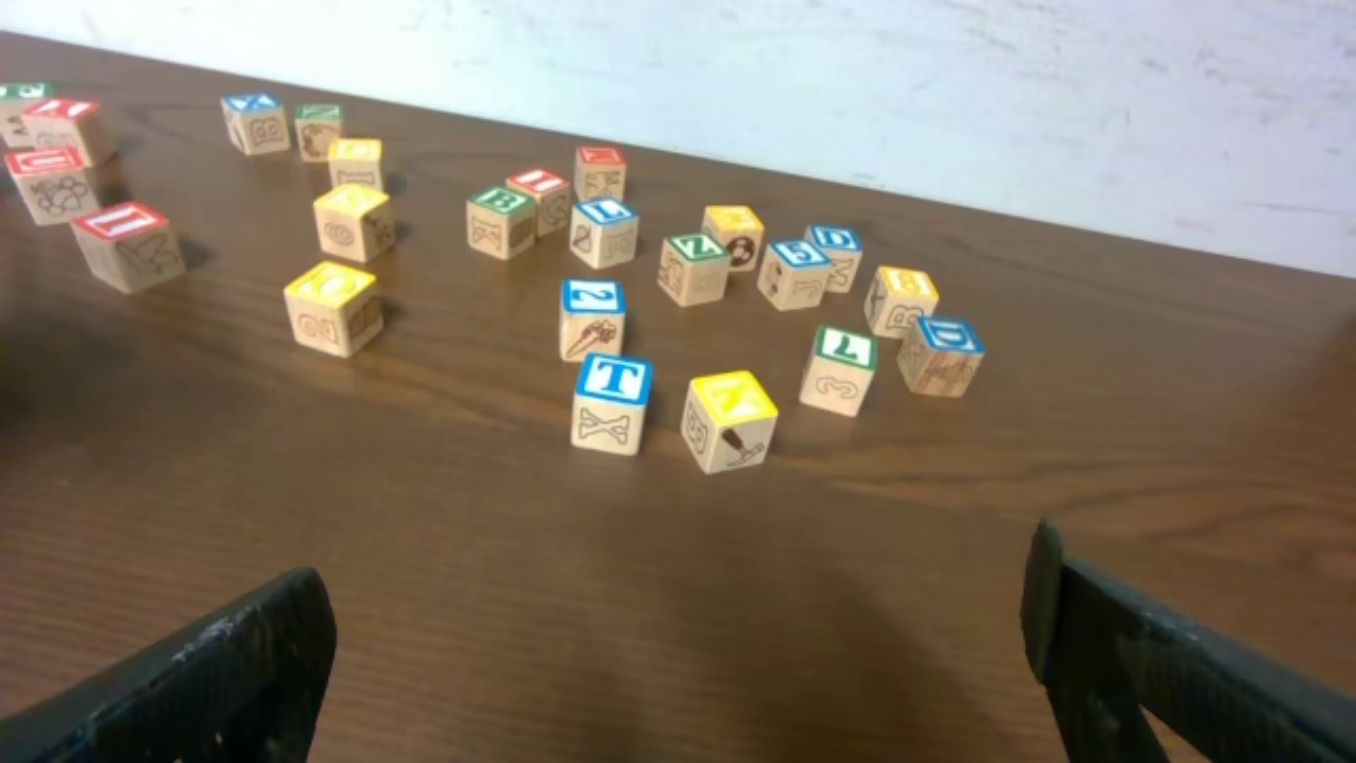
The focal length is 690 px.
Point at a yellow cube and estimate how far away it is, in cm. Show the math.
Position in the image: (727, 412)
Edge pixels: (721, 373), (738, 467)
Size in pixels = sqrt((738 - 721)^2 + (467 - 373)^2) = 96 px
Real size ≈ 4.1 cm
Depth = focal length * real size / size in pixels = 690 * 4.1 / 96 = 29.5 cm
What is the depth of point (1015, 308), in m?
0.447
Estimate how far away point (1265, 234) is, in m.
0.549
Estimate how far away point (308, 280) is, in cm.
31.3
